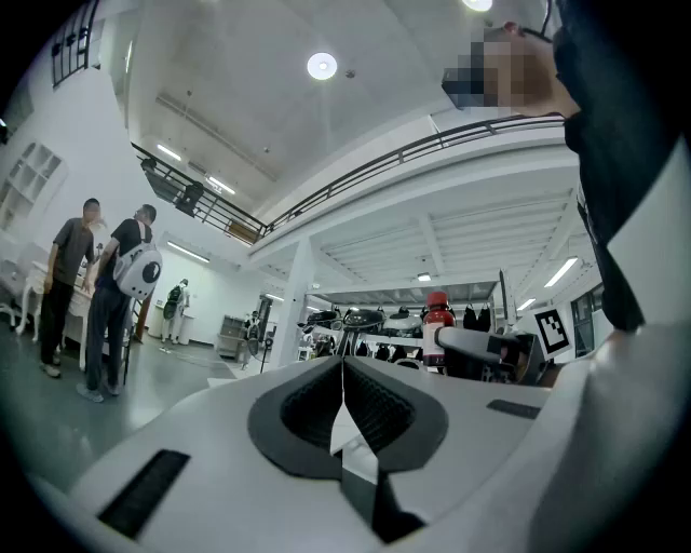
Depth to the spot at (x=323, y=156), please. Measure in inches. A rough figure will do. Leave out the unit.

151

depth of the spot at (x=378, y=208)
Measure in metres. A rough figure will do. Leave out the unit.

1.58

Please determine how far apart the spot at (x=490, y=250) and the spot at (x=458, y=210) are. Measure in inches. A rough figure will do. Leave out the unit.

46

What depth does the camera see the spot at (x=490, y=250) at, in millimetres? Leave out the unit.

2065

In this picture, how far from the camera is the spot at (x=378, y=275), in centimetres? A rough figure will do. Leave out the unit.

369

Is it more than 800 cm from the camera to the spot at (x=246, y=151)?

No.

